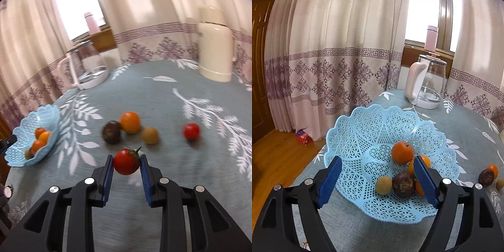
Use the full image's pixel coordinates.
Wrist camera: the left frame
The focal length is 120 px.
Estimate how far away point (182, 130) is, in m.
0.19
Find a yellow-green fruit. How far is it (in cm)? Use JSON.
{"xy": [150, 135], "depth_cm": 18.0}
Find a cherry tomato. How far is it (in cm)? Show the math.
Pixel: (126, 163)
Opposite edges: (126, 175), (127, 148)
Size in the image = √((127 - 126)² + (175 - 148)²) = 27 px
Real size ≈ 2.6 cm
Depth = focal length · real size / size in the image = 120 · 2.6 / 27 = 11.6 cm
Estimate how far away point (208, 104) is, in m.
0.21
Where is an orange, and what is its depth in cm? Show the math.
Pixel: (130, 122)
Opposite edges: (126, 112), (134, 134)
Size in the image = √((134 - 126)² + (134 - 112)²) = 23 px
Real size ≈ 4.2 cm
Depth = focal length · real size / size in the image = 120 · 4.2 / 23 = 21.9 cm
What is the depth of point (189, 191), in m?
0.07
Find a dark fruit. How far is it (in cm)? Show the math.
Pixel: (111, 132)
Opposite edges: (110, 144), (112, 120)
Size in the image = √((112 - 110)² + (144 - 120)²) = 24 px
Real size ≈ 4.2 cm
Depth = focal length · real size / size in the image = 120 · 4.2 / 24 = 21.0 cm
